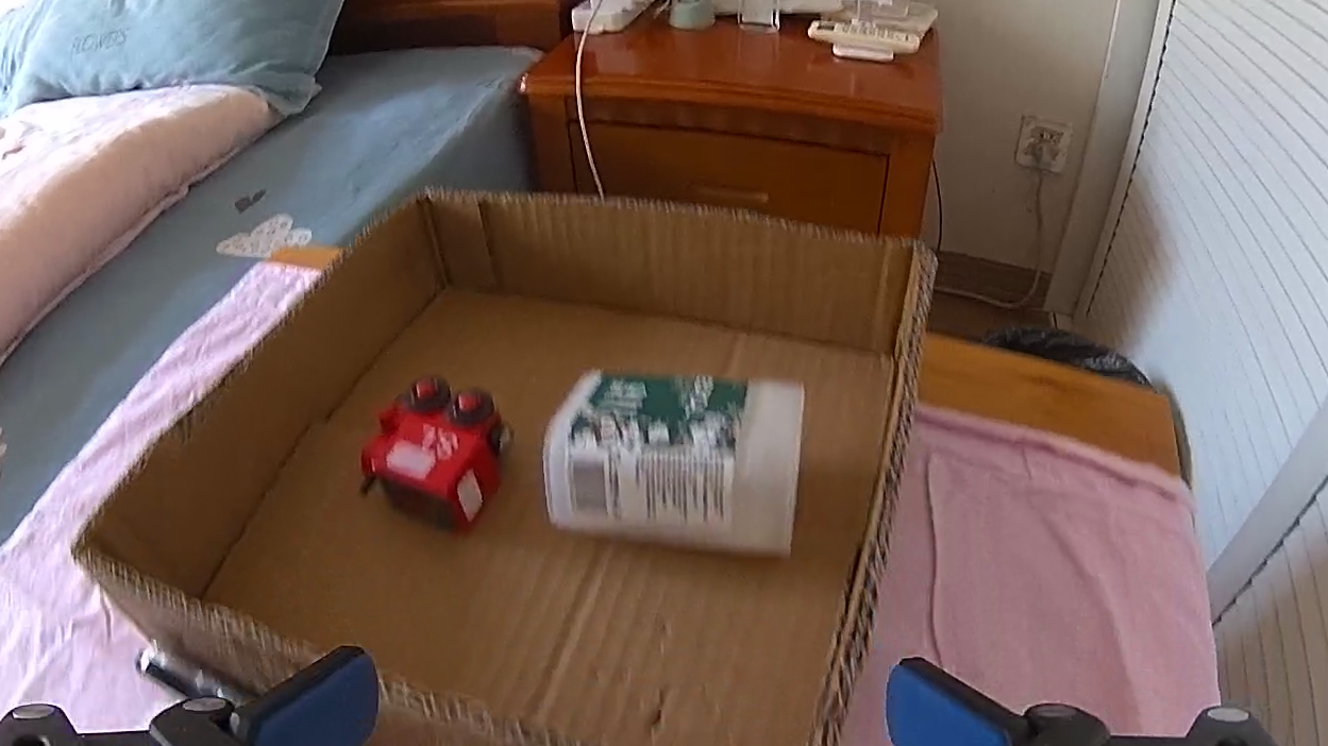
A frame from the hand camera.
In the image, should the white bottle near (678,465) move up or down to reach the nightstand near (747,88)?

up

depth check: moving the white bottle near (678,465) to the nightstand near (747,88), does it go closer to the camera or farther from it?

farther

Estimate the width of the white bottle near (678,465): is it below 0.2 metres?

yes

